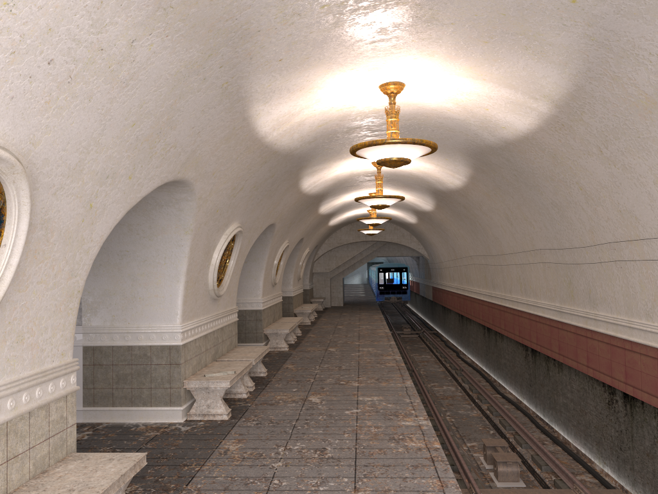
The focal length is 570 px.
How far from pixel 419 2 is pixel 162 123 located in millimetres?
2264

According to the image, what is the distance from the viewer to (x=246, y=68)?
4.84 meters

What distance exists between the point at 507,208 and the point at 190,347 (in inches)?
239

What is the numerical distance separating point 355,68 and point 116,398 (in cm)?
502

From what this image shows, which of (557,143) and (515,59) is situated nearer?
(515,59)

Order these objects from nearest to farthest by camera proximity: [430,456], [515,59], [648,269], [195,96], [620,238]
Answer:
[195,96] → [515,59] → [430,456] → [648,269] → [620,238]

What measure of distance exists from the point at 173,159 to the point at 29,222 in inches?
75.2

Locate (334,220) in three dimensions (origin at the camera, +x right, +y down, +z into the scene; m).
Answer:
(0.20, -0.97, 20.77)

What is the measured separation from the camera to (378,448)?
606 cm

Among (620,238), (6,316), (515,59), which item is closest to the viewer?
(6,316)

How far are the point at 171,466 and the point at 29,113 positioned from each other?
12.4 feet

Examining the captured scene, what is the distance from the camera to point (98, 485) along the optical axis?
12.5 ft

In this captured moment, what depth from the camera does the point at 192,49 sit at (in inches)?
159

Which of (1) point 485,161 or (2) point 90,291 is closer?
(2) point 90,291

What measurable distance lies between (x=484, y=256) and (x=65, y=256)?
11.7m

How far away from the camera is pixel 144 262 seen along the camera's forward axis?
23.7ft

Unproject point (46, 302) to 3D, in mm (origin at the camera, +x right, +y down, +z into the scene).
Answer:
(-2032, 400, 4101)

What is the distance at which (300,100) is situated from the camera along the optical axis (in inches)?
249

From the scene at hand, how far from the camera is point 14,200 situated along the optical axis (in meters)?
3.31

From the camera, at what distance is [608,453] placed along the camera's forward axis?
788cm

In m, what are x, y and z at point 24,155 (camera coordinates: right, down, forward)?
(-1.77, -0.53, 3.31)

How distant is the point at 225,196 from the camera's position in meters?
7.49
